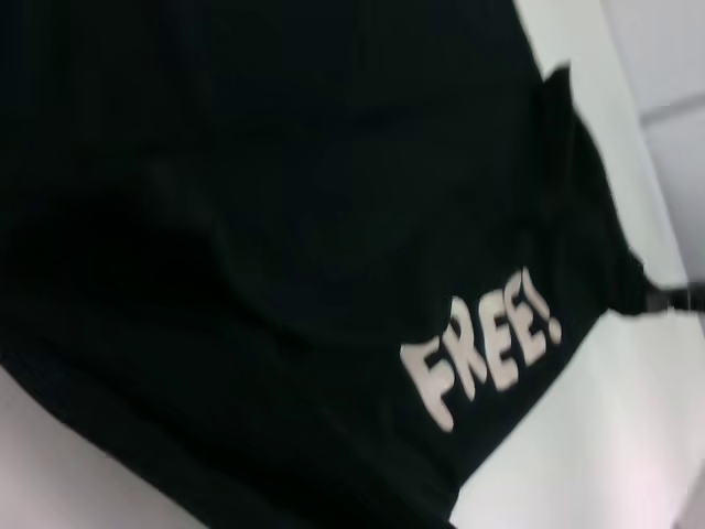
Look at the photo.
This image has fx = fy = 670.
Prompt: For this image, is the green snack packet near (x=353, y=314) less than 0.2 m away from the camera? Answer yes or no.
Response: The camera can't see the green snack packet from here.

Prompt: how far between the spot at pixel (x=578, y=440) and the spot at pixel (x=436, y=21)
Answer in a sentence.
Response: The real-world distance between the spot at pixel (x=578, y=440) and the spot at pixel (x=436, y=21) is approximately 0.293 m.

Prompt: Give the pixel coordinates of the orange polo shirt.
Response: I can't find the orange polo shirt in this picture.

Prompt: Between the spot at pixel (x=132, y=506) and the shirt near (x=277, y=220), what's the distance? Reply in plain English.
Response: Straight-line distance, the spot at pixel (x=132, y=506) to the shirt near (x=277, y=220): 0.124 m.

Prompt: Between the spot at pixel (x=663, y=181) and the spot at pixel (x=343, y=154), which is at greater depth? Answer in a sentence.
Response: Comparing how far the spot at pixel (x=663, y=181) and the spot at pixel (x=343, y=154) are from the camera, the farther is the spot at pixel (x=663, y=181).

